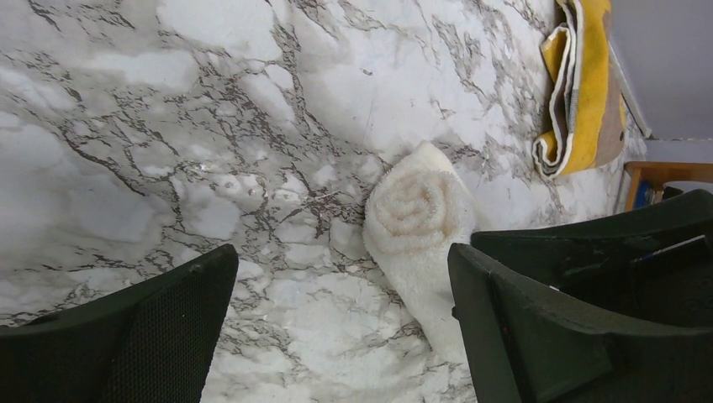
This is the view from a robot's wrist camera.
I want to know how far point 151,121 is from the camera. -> 0.158 metres
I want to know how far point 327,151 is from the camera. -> 0.221 metres
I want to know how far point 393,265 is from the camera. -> 0.247 metres
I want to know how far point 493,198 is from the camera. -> 0.357 metres
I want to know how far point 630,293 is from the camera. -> 0.196 metres
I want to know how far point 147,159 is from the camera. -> 0.159 metres
